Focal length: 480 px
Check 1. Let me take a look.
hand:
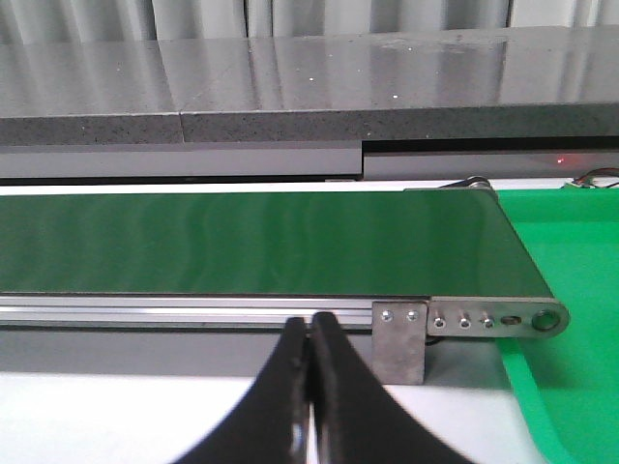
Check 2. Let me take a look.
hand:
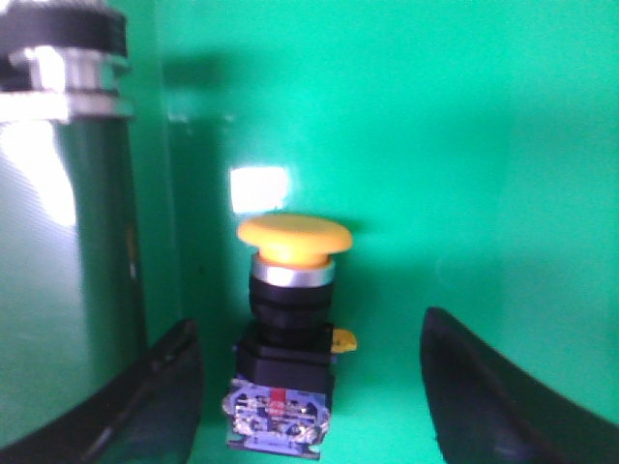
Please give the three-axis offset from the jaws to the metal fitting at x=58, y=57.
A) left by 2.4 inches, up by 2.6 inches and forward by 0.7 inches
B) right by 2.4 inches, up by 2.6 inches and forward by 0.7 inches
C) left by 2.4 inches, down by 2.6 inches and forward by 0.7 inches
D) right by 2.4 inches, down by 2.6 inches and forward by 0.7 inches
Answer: A
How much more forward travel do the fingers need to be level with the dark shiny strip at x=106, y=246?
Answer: 0.4 inches
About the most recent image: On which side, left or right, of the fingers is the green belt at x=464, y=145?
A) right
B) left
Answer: A
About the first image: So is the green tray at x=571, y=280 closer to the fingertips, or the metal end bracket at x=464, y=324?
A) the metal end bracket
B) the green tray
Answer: A
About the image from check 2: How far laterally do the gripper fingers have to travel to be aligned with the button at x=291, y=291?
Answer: left by 0.3 inches
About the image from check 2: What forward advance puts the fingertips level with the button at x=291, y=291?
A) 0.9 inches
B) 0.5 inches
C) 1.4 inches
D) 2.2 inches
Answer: C
